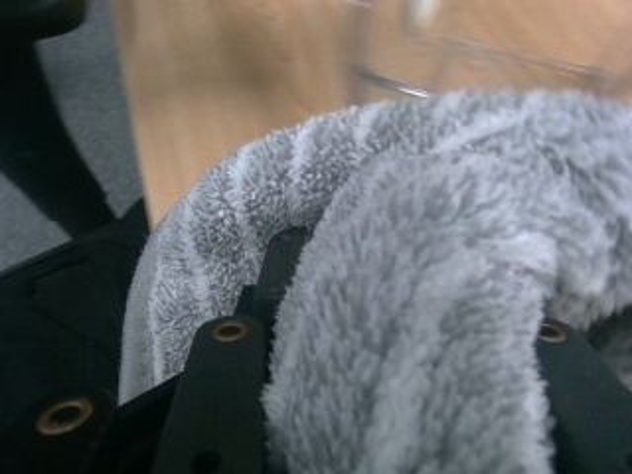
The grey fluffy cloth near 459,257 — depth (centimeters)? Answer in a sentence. The distance from the camera to the grey fluffy cloth near 459,257 comes out to 7.2 cm.
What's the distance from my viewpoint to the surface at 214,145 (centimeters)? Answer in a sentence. Measured from the camera, the surface at 214,145 is 23.7 cm away.
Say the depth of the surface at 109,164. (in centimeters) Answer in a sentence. The estimated depth of the surface at 109,164 from the camera is 99.5 cm.
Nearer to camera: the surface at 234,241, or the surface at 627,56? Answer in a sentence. Of the surface at 627,56 and the surface at 234,241, the one nearer the lens is the surface at 234,241.
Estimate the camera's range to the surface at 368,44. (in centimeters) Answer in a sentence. The surface at 368,44 lies at roughly 25.2 cm from the camera.
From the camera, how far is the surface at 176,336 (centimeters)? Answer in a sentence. In camera coordinates, the surface at 176,336 has a depth of 10.9 cm.
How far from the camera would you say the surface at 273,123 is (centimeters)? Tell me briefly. The depth of the surface at 273,123 is 23.8 cm.
